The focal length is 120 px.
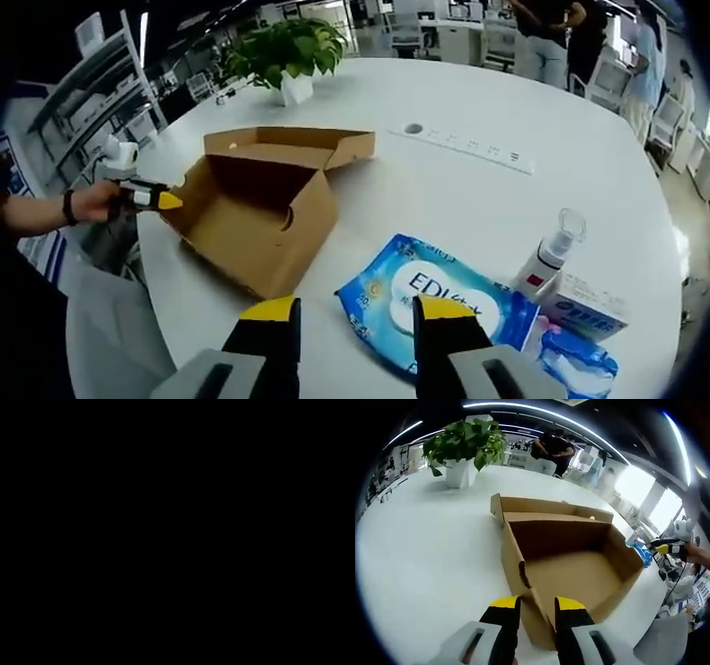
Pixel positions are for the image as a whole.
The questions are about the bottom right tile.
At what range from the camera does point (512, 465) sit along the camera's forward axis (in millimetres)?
2435

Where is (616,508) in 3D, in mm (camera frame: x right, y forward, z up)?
(2882, 3440, 1241)

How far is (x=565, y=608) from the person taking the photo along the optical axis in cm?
8.4

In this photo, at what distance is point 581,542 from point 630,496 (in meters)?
4.588

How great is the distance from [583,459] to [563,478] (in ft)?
4.798

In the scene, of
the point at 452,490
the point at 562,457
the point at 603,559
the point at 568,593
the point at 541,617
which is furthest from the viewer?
the point at 562,457

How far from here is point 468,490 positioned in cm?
35.5

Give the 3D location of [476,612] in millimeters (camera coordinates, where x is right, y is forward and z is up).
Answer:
(-89, 130, -100)

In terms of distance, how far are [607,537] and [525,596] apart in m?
0.291

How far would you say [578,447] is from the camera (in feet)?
13.581

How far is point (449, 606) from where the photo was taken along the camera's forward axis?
0.380 ft

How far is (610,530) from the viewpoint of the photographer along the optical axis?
0.281 meters

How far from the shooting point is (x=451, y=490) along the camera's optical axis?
33.0cm

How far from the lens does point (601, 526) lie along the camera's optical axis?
26.3 cm

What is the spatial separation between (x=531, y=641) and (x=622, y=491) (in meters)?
4.970

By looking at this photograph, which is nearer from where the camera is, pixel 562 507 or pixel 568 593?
pixel 568 593

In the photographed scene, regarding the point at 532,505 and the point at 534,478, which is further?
the point at 534,478
